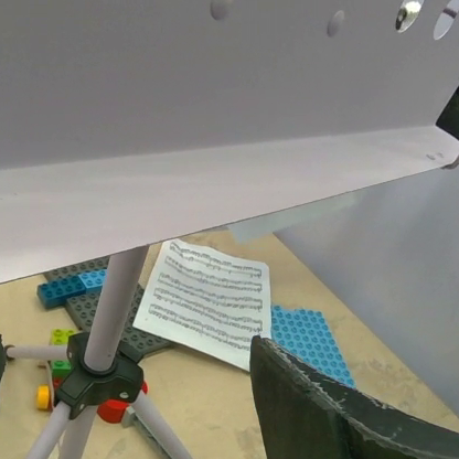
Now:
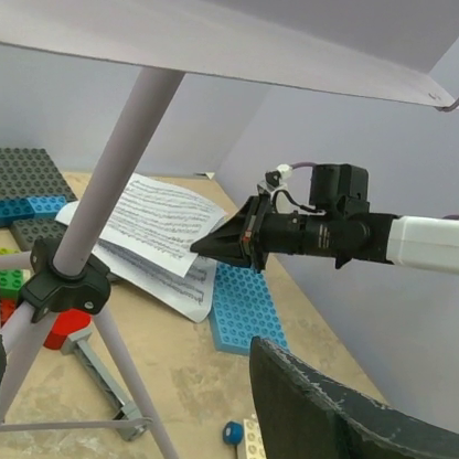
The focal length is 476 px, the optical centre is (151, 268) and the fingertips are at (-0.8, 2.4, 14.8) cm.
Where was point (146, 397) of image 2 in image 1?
out of view
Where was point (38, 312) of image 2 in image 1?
[74, 410]
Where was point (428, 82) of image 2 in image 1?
[428, 139]
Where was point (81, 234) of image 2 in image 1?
[105, 331]
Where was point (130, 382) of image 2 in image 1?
out of view
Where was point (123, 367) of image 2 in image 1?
[170, 444]
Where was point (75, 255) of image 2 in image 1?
[103, 351]
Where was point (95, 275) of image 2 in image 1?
[127, 365]
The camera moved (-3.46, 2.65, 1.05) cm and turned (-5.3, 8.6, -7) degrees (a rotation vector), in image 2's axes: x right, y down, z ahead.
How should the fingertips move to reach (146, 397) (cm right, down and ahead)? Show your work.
In image 1: out of view, so can't triangulate
Depth by eye: about 40.2 cm
Right of the camera = (x - centre x) * depth / focal length = (146 - 151) * 40.2 / 476 = -0.4 cm
Down from the camera = (y - centre y) * depth / focal length = (397 - 268) * 40.2 / 476 = 10.9 cm
Offset = (right, down, depth) - fingertips = (-0.4, 10.9, 40.2) - (-0.8, 2.4, 14.8) = (0.4, 8.5, 25.4) cm
If I closed now, would that point be between the fingertips? no
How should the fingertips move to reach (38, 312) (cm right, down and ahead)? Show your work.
In image 1: (74, 410)
Lens distortion: small
Corrected for the turn = (74, 410) rotated by (5.3, -8.6, 7) degrees = (-14, 353)
Parallax in x = -14 - 38 = -52 px
Pixels from centre = -14 - 151 = -165 px
Depth = (focal length * move right - pixels from centre * move ahead) / parallax = (476 * (-3.46) - (-165) * 1.05) / (-52) = (-1646.96 - (-173.25)) / (-52) = -1473.71 / (-52) = 28.3 cm
Right of the camera = (x - centre x) * depth / focal length = (38 - 151) * 28.3 / 476 = -6.7 cm
Down from the camera = (y - centre y) * depth / focal length = (312 - 268) * 28.3 / 476 = 2.6 cm
Offset = (right, down, depth) - fingertips = (-6.7, 2.6, 28.3) - (-0.8, 2.4, 14.8) = (-5.9, 0.2, 13.5) cm
If I closed now, would that point be between the fingertips? no
